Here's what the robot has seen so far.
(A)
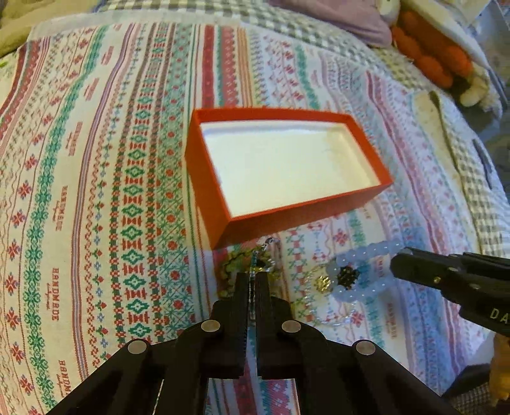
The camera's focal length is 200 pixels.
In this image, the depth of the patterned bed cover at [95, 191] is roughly 19.0 centimeters.
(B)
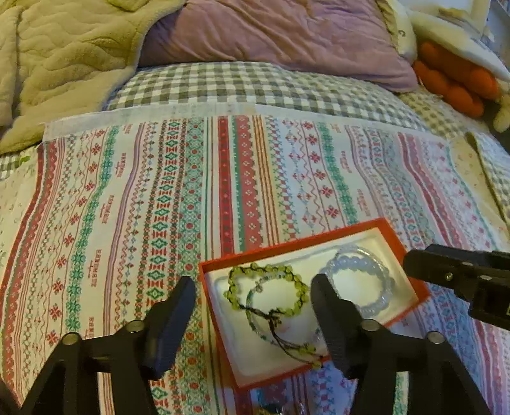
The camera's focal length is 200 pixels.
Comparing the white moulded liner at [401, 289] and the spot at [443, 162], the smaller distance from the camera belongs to the white moulded liner at [401, 289].
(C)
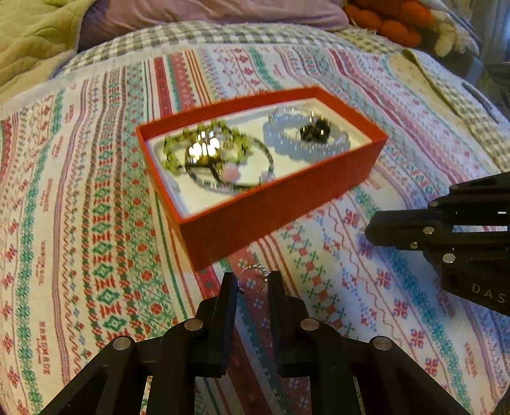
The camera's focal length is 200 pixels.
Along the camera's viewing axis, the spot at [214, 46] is 28.3 centimeters out.
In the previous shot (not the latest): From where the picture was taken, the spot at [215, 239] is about 22.6 centimeters away.
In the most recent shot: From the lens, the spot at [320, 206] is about 18.3 centimeters away.
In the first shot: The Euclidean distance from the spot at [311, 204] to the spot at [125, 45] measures 36.8 centimeters.
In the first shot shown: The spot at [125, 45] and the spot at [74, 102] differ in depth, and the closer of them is the spot at [74, 102].
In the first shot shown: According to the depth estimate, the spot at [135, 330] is 15.6 centimeters from the camera.
